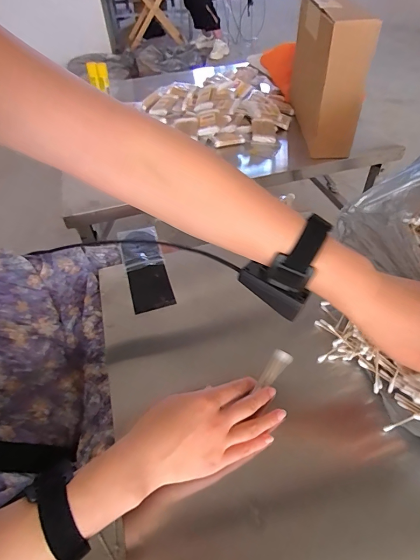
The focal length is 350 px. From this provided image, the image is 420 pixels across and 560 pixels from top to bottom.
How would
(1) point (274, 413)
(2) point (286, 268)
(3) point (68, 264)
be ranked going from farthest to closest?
(3) point (68, 264), (1) point (274, 413), (2) point (286, 268)

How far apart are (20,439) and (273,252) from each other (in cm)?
39.1

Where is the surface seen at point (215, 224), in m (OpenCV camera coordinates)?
(0.004, -0.045, 0.285)

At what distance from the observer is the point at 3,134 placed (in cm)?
22.8

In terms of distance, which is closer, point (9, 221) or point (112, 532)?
point (9, 221)

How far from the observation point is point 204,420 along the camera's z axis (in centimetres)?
33.5

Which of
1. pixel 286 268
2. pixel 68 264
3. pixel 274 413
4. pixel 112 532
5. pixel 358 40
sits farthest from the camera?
pixel 112 532

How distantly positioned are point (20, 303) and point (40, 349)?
70mm

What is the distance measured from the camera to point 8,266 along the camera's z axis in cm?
51.0

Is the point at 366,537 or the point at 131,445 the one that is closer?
the point at 131,445

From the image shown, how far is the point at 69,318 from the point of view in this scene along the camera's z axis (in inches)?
21.09

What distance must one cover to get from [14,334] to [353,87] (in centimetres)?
73.9

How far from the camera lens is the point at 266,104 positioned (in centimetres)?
91.4

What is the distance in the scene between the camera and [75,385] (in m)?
0.528

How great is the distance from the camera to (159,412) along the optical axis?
33.4 centimetres

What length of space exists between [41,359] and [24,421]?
0.085 m

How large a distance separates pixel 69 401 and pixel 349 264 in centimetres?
43.7

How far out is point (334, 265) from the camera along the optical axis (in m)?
0.288

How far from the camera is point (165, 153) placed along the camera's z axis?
0.266m

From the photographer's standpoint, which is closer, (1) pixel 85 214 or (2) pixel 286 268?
(2) pixel 286 268

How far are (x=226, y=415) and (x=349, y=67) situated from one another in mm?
682

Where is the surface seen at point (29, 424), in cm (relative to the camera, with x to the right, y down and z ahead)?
(-24.6, 19.6, 47.9)

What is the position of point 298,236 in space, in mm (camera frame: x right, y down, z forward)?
(73, -36, 291)
